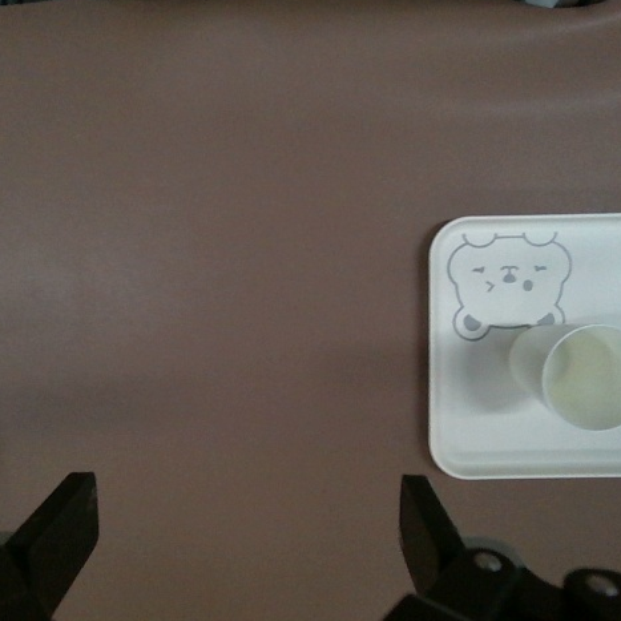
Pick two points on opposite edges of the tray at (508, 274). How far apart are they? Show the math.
Physical span ≈ 22.2 cm
Edges: (565, 216), (565, 476)
Span in pixels = 476 - 216 = 260 px
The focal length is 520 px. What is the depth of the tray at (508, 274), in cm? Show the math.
Distance from the camera = focal length * physical span / span in pixels = 520 * 22.2 / 260 = 44.4 cm
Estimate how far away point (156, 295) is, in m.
0.446
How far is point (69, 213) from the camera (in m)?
0.444
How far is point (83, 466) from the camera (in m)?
0.459
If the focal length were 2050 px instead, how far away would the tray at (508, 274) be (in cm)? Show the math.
Distance from the camera = focal length * physical span / span in pixels = 2050 * 22.2 / 260 = 175.0 cm
